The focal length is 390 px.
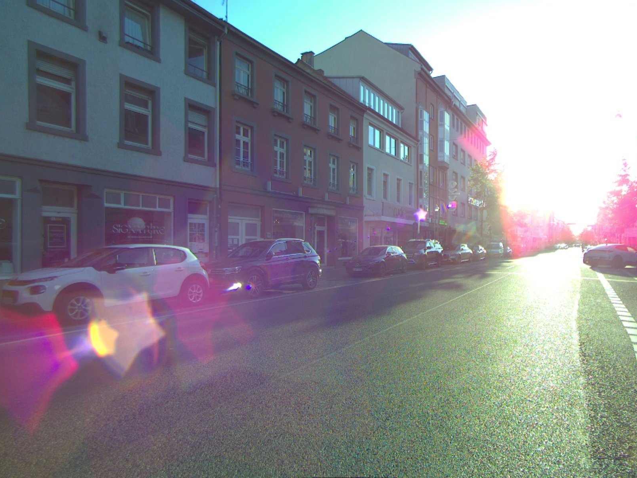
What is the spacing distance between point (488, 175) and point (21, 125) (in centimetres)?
3822

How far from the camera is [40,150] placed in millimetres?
11039

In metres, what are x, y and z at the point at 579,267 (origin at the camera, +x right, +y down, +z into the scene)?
(15.31, 1.58, 22.00)

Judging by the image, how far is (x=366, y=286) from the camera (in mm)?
12700

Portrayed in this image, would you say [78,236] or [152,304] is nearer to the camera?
[152,304]

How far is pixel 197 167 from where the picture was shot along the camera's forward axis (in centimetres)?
1519

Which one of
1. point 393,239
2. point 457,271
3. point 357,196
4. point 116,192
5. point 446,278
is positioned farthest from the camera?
point 393,239

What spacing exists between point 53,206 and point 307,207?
11362mm

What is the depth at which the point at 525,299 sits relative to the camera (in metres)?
9.67

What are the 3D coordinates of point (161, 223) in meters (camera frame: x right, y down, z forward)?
(-5.68, -0.54, 14.70)

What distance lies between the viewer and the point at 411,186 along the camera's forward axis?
33147mm

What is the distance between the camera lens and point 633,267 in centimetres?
2240

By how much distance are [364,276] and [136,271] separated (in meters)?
10.5

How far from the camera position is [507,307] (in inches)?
339

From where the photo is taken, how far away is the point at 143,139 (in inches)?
567

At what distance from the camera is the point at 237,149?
17.1m

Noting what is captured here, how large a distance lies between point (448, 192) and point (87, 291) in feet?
129

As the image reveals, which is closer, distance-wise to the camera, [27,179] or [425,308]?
[425,308]

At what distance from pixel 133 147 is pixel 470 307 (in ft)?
36.9

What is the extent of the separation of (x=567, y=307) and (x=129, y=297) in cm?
981

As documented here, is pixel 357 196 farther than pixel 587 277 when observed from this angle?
Yes

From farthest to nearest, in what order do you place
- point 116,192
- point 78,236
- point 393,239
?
point 393,239 > point 116,192 > point 78,236

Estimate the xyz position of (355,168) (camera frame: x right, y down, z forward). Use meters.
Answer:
(2.45, -4.38, 25.22)
